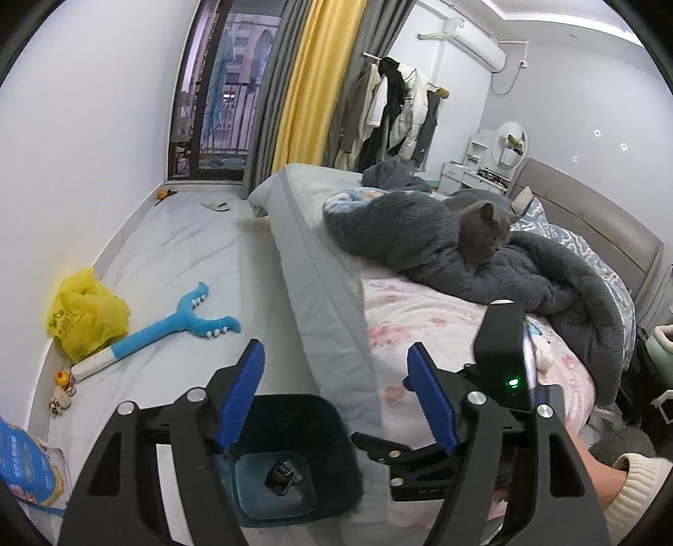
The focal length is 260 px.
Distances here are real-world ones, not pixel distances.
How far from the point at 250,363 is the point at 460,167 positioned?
8.999 ft

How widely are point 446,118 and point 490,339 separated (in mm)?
2774

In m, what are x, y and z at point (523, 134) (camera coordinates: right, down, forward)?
(1.841, -1.401, 1.714)

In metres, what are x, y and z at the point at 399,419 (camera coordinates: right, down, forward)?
(0.082, 0.176, 0.281)

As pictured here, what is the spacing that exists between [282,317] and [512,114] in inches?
111.61

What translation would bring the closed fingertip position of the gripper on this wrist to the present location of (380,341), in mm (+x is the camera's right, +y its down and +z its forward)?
(65, 55, 224)

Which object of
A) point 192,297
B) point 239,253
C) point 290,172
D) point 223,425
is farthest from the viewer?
point 239,253

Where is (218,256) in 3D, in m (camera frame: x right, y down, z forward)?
(-0.562, -0.105, 1.172)

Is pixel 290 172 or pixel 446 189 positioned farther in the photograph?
pixel 446 189

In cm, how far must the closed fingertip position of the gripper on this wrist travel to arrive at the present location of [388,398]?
22.6

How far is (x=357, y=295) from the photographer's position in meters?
0.426

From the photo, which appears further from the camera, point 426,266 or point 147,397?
point 147,397

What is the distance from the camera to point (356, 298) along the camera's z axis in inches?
16.95

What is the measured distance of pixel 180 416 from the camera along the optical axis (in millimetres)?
60

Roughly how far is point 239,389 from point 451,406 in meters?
0.073

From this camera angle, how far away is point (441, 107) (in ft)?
6.519

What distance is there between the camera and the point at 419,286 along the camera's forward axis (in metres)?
0.454

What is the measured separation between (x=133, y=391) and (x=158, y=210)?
1.382 meters

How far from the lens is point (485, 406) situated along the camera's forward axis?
0.065 metres

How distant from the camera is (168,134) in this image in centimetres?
156.6

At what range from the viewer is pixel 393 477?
128mm

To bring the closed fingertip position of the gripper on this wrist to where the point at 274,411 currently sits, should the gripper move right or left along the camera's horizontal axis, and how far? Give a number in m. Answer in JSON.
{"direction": "left", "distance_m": 0.107}

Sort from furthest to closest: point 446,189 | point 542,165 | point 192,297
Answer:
point 446,189 > point 542,165 > point 192,297

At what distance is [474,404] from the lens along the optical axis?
0.218 ft

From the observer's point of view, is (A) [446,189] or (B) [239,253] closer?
(B) [239,253]

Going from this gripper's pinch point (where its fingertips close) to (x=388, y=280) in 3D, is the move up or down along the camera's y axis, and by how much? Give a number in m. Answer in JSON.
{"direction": "up", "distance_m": 0.031}

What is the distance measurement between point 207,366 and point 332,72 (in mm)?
2038
